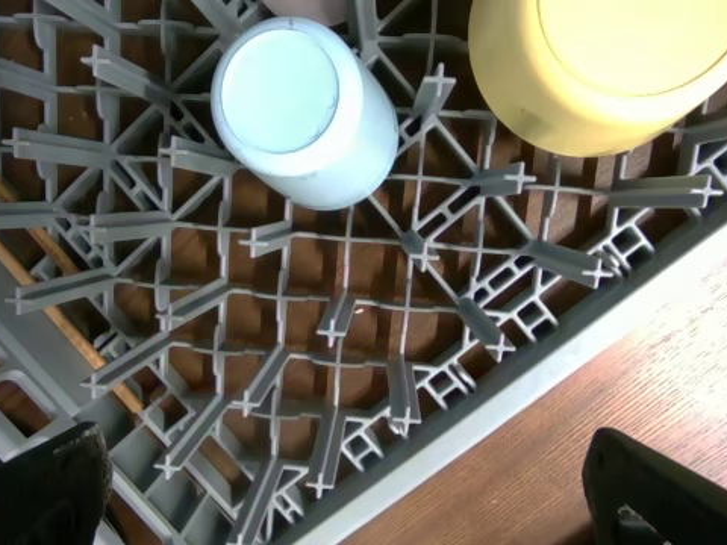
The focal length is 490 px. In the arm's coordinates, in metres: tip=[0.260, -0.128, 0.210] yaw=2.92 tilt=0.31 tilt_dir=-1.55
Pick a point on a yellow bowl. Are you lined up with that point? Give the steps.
Yellow bowl: pixel (594, 68)
Going straight down, the gripper lands at: (367, 283)
Offset right in the image ≈ 0.092 m
Offset up in the image ≈ 0.104 m
Image right, in the arm's axes = (cos(yaw), sin(yaw)) = (cos(2.92), sin(2.92)) = (-0.976, 0.220)
Image up, in the arm's axes = (-sin(yaw), cos(yaw)) = (-0.220, -0.976)
Move = offset right × image right + offset up × image up = 0.092 × (-0.976, 0.220) + 0.104 × (-0.220, -0.976) = (-0.113, -0.081) m
Goal = tip + move = (0.260, -0.128) + (-0.113, -0.081) = (0.147, -0.209) m
Length of the move = √((-0.113)² + (-0.081)²) = 0.139 m
Lined up (within 0.02 m)? 0.139 ≥ 0.02, so no
